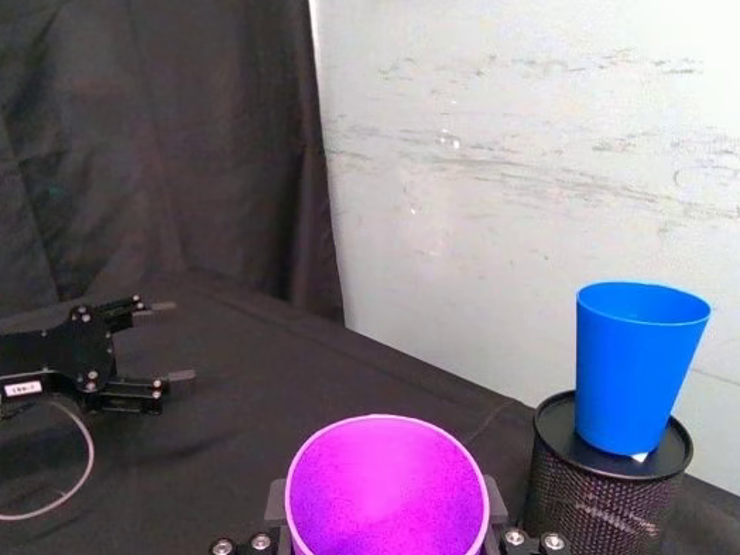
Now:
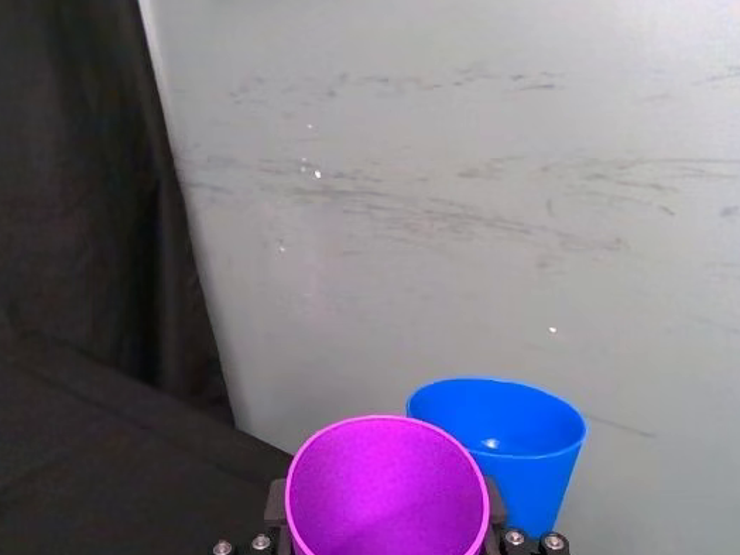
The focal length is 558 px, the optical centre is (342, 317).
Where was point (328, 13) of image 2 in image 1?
[484, 2]
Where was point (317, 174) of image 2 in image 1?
[455, 144]
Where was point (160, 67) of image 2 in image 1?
[317, 46]
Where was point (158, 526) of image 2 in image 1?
[341, 402]
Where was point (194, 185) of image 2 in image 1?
[335, 152]
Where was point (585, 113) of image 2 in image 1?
[720, 96]
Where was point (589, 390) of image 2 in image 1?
hidden
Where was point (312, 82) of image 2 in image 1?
[462, 63]
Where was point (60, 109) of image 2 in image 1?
[238, 79]
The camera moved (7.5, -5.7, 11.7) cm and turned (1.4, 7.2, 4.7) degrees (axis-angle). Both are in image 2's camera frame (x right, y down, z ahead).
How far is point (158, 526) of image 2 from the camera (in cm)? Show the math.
Same point in image 1: (341, 402)
Lens distortion: small
Without the rotation = (341, 402) rotated by (-1.4, -7.2, -4.7) degrees = (278, 419)
Shift in x = 278 - 158 = 120 px
Pixels from centre = 278 - 342 = -64 px
Depth = (focal length * move right - pixels from centre * move ahead) / shift = (558 * 7.5 - (-64) * 11.7) / 120 = (4185 - (-748.8)) / 120 = 4933.8 / 120 = 41.1 cm
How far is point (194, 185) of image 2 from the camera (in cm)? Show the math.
Same point in image 1: (335, 152)
Lens distortion: small
Without the rotation = (335, 152) rotated by (-1.4, -7.2, -4.7) degrees = (252, 169)
Shift in x = 252 - 194 = 58 px
Pixels from centre = 252 - 342 = -90 px
Depth = (focal length * move right - pixels from centre * move ahead) / shift = (558 * 7.5 - (-90) * 11.7) / 58 = (4185 - (-1053)) / 58 = 5238 / 58 = 90.3 cm
